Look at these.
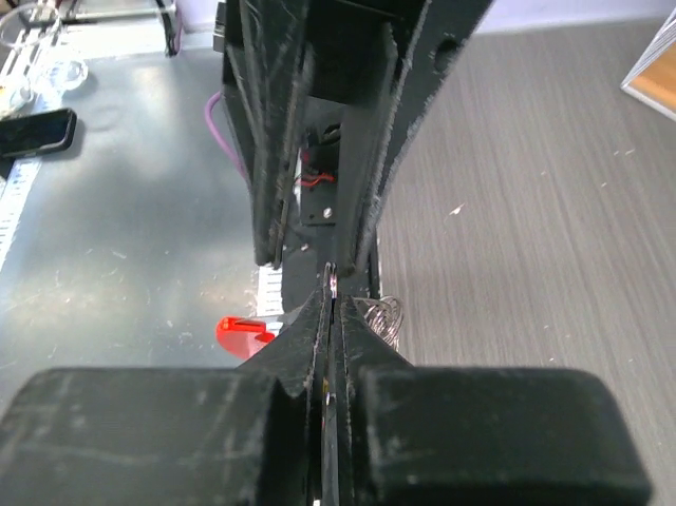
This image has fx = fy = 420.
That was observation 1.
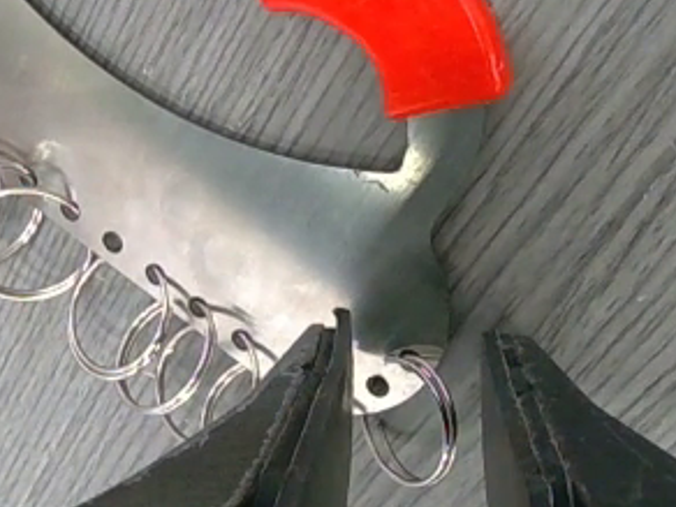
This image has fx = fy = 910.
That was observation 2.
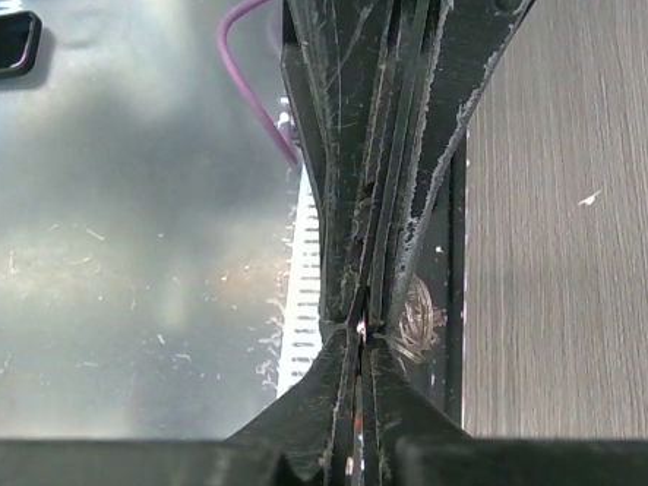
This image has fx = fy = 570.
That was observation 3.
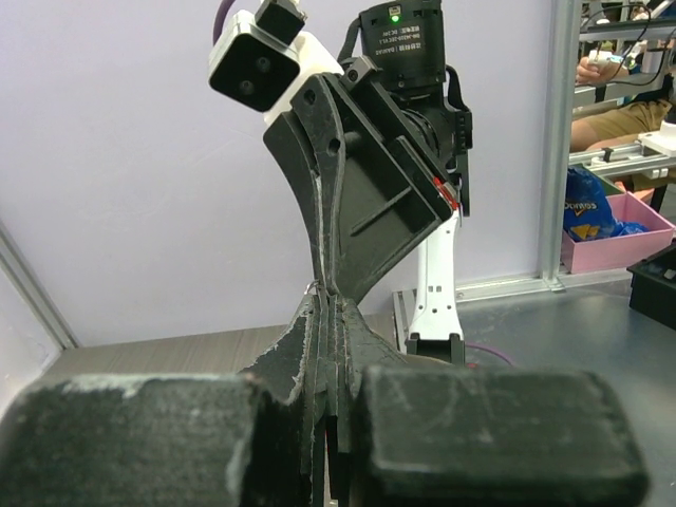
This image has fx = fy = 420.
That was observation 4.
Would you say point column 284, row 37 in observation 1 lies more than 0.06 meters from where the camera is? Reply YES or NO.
YES
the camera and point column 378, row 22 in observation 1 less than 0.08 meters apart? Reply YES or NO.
NO
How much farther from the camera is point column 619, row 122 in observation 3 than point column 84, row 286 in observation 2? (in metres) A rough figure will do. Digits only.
0.29
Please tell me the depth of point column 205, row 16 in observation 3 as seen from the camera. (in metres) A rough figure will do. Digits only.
0.60
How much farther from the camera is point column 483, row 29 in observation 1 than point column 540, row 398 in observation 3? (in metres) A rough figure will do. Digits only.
0.25
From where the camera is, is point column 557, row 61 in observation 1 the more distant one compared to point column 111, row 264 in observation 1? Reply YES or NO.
YES
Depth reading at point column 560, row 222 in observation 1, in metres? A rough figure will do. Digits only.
0.49
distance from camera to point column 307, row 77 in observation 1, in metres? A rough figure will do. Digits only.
0.12
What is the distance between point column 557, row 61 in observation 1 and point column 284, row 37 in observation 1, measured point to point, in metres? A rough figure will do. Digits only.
0.63
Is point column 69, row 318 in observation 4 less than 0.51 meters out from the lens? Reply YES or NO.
NO
